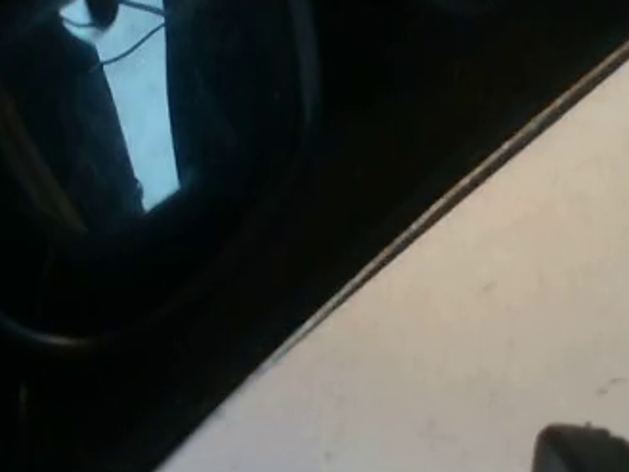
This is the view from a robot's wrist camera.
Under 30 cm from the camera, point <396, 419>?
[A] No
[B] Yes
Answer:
B
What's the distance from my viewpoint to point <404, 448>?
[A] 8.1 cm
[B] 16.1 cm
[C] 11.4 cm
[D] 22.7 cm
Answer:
B
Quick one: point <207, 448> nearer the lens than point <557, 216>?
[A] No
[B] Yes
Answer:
B
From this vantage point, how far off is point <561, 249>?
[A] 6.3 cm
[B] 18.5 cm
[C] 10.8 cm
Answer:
B
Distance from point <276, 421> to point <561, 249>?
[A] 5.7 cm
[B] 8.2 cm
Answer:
A
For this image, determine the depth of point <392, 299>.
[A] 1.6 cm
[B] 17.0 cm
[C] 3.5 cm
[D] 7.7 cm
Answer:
B
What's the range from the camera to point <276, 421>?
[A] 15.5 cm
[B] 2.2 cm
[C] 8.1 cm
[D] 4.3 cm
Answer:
A
